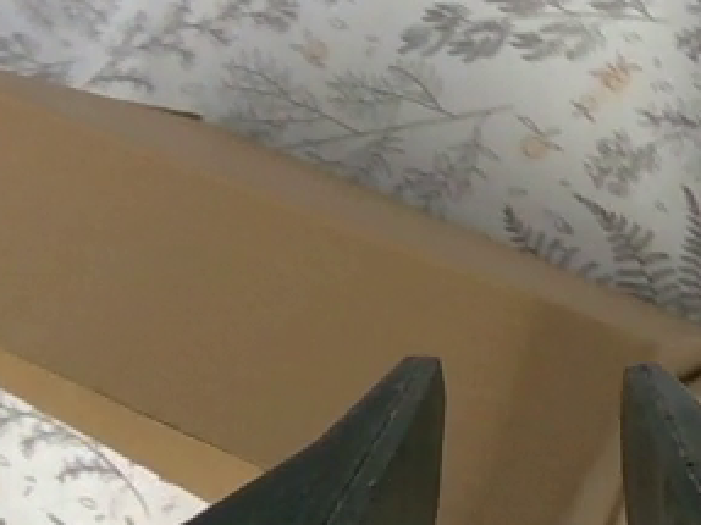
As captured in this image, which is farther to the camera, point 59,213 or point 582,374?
point 59,213

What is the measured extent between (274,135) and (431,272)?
25.4 cm

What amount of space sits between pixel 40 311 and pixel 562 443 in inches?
4.70

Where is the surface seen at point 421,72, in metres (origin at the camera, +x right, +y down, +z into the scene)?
(0.031, -0.079, 0.440)

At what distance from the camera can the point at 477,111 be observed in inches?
16.85

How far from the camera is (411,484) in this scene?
116 mm

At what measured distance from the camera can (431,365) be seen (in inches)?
5.58

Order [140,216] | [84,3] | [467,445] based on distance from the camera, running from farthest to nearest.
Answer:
[84,3]
[140,216]
[467,445]

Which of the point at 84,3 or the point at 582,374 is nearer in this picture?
the point at 582,374

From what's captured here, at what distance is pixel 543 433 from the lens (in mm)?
203

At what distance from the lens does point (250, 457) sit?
0.701 feet

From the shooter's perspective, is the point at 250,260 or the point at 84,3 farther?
the point at 84,3

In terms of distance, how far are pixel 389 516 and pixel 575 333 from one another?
0.12 metres

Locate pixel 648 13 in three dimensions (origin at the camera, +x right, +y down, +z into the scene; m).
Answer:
(0.116, -0.097, 0.397)

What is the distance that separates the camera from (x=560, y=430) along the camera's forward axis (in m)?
0.20

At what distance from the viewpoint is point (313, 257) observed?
23.8 cm

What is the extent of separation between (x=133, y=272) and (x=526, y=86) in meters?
0.22

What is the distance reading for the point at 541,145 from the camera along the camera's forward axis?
16.33 inches

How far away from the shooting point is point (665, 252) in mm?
390

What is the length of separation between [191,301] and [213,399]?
0.03 meters

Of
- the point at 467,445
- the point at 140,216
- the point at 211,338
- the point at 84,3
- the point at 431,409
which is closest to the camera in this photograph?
the point at 431,409

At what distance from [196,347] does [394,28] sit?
0.822ft

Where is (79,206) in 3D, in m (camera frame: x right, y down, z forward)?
(-0.062, -0.013, 0.262)
